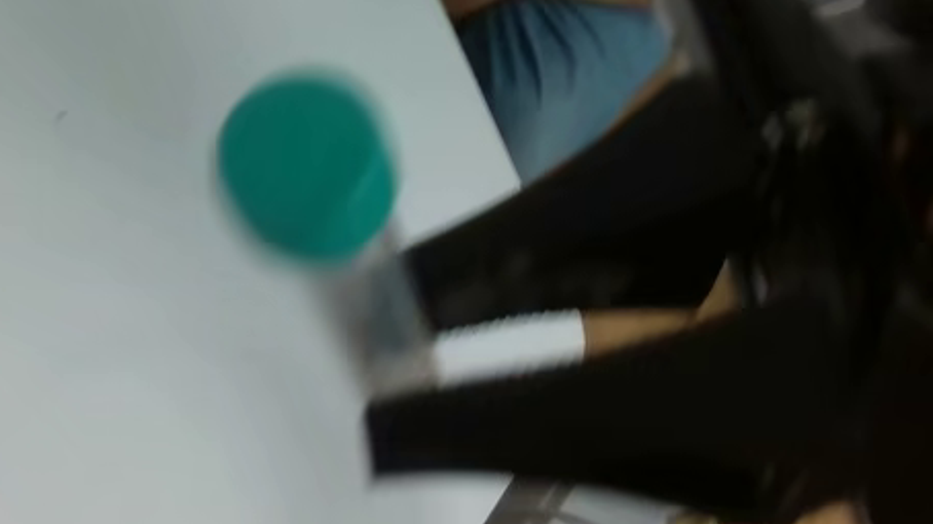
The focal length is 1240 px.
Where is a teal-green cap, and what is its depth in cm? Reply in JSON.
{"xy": [309, 175], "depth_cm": 13.6}
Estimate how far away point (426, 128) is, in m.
0.59
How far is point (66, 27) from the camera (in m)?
0.42
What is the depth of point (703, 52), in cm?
21.3
